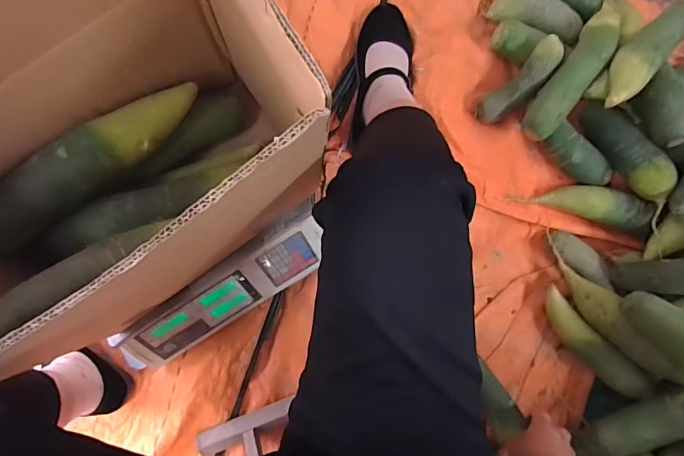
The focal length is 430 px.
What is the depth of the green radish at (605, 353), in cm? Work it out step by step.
Edge pixels: (545, 295), (649, 397)
Physical size ~ 21.8 cm
Apparent size = sqrt((649 - 545)**2 + (397 - 295)**2) = 146 px
Distance from the camera = focal length * physical size / apparent size = 430 * 21.8 / 146 = 64.2 cm
